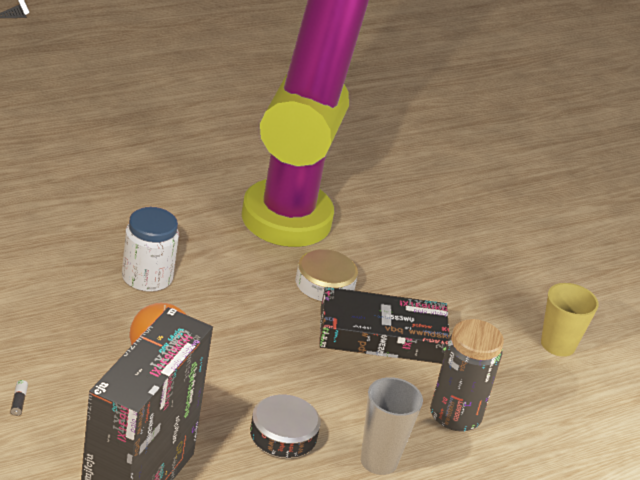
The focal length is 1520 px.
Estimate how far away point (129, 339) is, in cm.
200.4
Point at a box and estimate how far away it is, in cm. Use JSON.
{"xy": [149, 403], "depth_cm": 162.7}
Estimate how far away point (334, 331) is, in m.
2.03
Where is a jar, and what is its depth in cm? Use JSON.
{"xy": [150, 249], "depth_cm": 203.8}
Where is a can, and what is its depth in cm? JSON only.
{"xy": [285, 426], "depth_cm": 186.8}
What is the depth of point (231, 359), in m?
2.00
